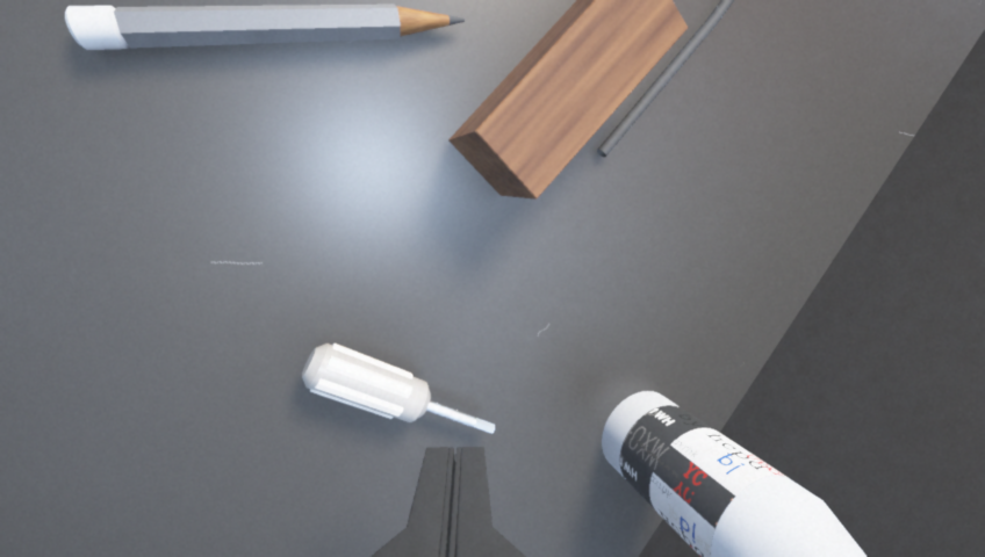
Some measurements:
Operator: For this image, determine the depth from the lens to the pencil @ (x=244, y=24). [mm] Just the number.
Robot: 126
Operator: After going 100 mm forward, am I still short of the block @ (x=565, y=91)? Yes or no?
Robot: No.
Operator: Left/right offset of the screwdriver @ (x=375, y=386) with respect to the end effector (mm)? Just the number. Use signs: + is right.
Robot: -33
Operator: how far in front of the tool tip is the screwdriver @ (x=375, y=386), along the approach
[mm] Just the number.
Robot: 41
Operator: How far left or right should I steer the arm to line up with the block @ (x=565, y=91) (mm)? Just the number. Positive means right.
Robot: 33
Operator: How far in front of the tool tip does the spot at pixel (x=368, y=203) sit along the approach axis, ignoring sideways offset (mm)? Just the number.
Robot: 80
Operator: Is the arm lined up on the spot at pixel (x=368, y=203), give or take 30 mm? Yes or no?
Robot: No.
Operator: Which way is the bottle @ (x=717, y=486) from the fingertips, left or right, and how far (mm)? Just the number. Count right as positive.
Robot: 94
